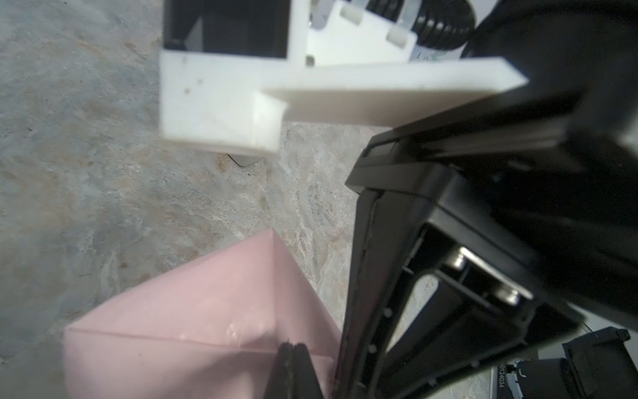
Tell me which of the point at <506, 373> and the point at <118, 194> is more distant from the lens.
=> The point at <506, 373>.
Tell me which of the point at <173, 193> and the point at <393, 16> is more distant from the lens.
=> The point at <173, 193>.
Tell me which of the point at <444, 369> and the point at <63, 132> is more distant from the lens.
=> The point at <63, 132>.
What's the distance from my viewpoint to the point at <349, 397>? Round it.
=> Roughly 0.09 meters.
Distance of the point at <349, 397> relative to the point at <393, 16>? Round it.
=> Roughly 0.12 meters.
How much distance lies between the point at <444, 369> and the point at <506, 373>, point to point? Round it.
=> Roughly 0.38 meters.
